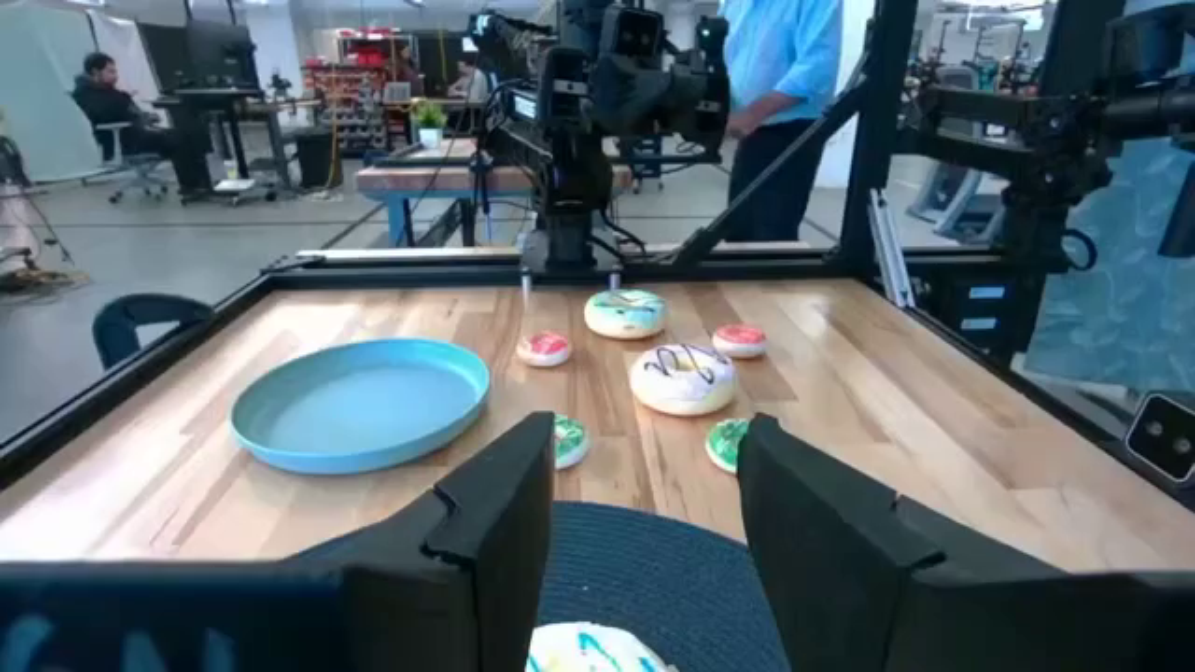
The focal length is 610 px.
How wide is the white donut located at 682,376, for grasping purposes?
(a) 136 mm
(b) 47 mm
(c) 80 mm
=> (c) 80 mm
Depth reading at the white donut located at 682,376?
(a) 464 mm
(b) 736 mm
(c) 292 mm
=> (a) 464 mm
